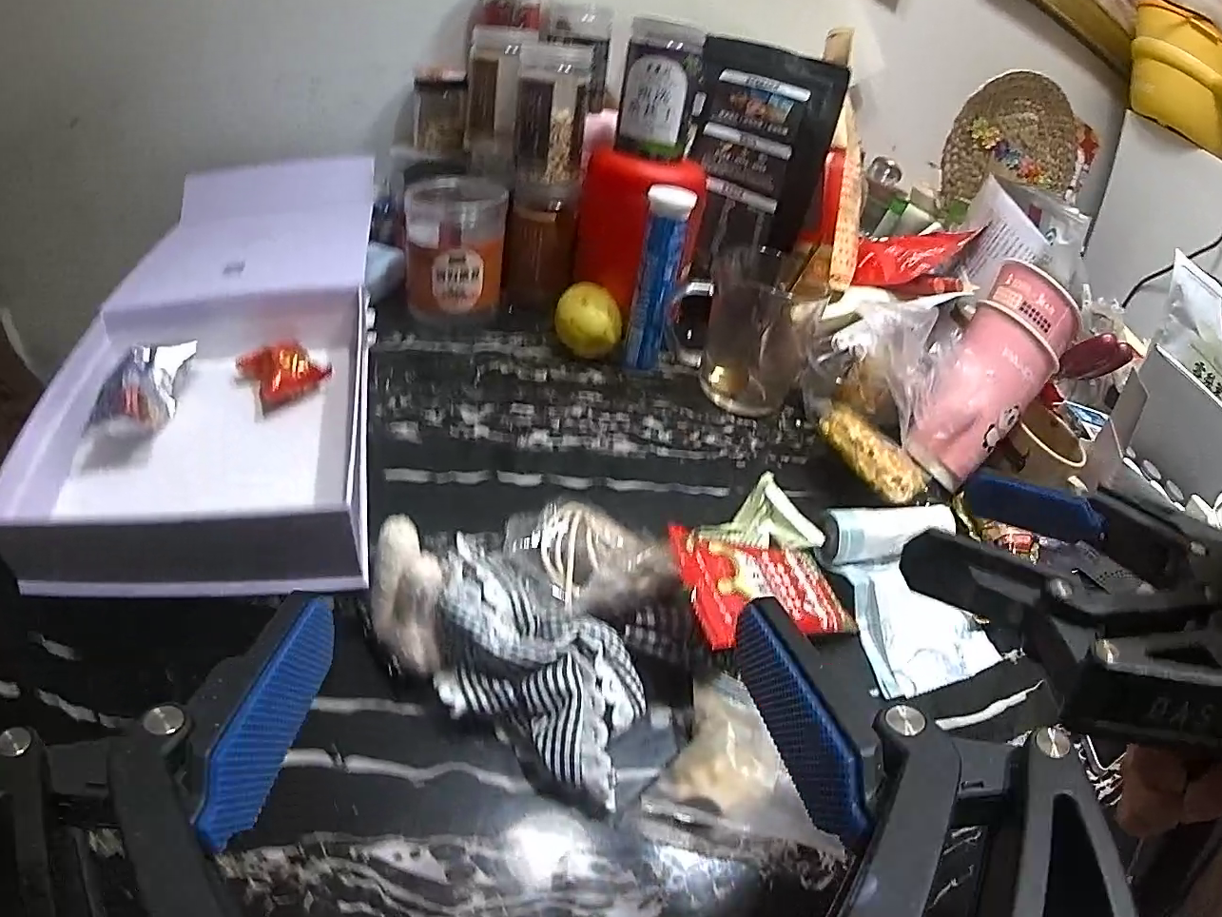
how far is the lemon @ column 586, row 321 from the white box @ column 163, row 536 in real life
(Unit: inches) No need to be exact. ~13in
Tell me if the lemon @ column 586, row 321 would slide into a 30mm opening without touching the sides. nope
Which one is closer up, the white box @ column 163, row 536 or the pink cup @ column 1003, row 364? the white box
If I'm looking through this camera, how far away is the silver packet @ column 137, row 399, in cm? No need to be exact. ~31cm
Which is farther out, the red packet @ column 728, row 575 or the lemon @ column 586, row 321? the lemon
